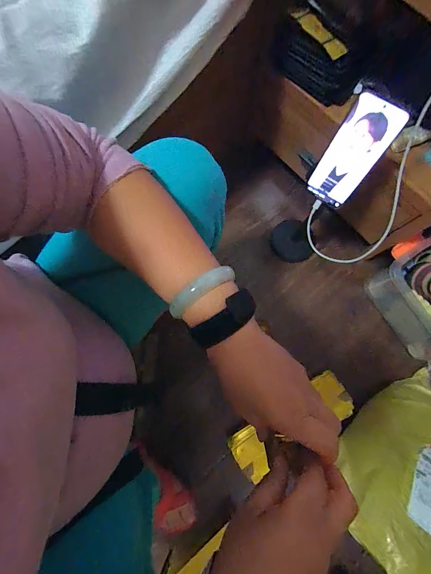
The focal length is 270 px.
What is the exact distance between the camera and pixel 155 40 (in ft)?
1.138

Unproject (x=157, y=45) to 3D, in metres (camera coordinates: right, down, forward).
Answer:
(-0.076, -0.320, 0.352)

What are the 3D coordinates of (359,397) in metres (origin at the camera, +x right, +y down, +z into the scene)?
(0.338, 0.260, 0.624)

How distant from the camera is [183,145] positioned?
0.306 m

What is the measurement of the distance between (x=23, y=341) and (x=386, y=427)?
2.140 feet

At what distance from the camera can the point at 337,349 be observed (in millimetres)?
628

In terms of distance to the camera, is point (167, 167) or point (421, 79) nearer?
point (167, 167)

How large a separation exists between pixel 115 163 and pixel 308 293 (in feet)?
1.888

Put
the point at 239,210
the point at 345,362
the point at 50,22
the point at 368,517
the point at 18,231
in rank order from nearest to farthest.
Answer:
the point at 18,231 < the point at 50,22 < the point at 368,517 < the point at 345,362 < the point at 239,210

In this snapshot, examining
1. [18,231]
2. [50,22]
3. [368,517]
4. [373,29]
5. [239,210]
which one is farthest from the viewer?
[239,210]

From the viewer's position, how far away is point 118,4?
0.990ft

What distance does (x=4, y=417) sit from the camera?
0.530 feet

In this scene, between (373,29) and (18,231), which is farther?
(373,29)

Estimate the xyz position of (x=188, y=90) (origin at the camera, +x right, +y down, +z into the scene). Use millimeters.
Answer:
(-42, -314, 426)

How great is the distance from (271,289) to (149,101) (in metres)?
0.492

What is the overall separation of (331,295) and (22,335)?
0.648 m

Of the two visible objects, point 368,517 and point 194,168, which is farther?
point 368,517

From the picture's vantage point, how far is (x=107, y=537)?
14.65 inches

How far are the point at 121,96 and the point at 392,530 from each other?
80.7 cm

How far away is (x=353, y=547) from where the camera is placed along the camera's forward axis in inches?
23.38

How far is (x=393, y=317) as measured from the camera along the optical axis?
61.8 centimetres

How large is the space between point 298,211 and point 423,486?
674 millimetres

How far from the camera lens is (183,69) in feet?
1.272
